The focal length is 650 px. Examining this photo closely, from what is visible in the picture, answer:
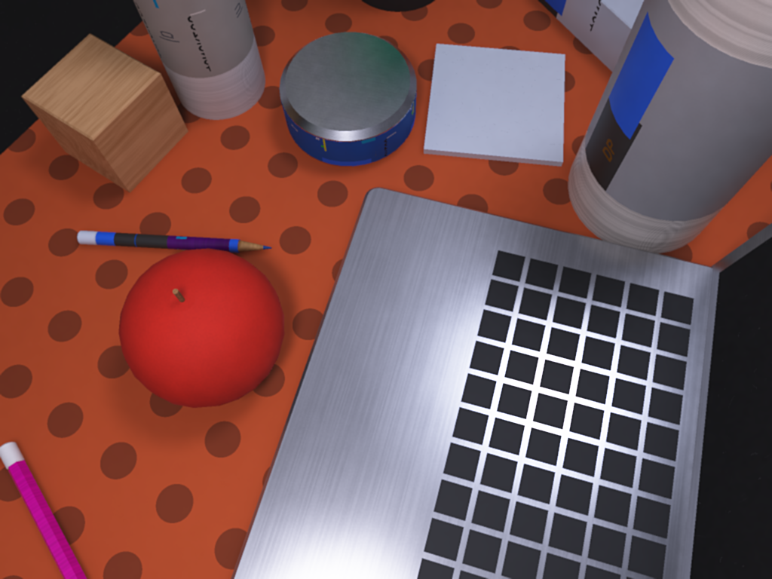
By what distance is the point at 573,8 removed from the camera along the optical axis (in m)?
0.438

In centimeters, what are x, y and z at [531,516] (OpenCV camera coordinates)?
(7.1, 11.1, 31.5)

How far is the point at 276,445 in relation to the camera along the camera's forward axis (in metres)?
0.344

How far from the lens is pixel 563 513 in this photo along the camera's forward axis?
317mm

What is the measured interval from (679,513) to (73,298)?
34.9cm

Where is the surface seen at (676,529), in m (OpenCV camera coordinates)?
(0.141, 0.116, 0.313)

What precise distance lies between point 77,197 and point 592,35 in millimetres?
354

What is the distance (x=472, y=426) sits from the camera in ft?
1.093

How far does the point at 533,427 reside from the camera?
1.094 ft

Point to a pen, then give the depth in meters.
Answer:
(165, 241), 0.384 meters

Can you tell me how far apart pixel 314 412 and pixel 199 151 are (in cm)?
19.2

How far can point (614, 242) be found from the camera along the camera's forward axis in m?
0.384

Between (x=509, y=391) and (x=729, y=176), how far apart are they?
0.493 ft

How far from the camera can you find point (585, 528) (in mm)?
313

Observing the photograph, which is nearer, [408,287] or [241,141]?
[408,287]

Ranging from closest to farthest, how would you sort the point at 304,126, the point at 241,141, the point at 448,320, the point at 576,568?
the point at 576,568, the point at 448,320, the point at 304,126, the point at 241,141

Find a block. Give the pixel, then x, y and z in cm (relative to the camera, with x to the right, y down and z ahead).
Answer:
(108, 111), at (-15.6, -10.0, 36.2)

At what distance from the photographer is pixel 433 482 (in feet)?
1.061

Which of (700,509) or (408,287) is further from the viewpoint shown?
(408,287)
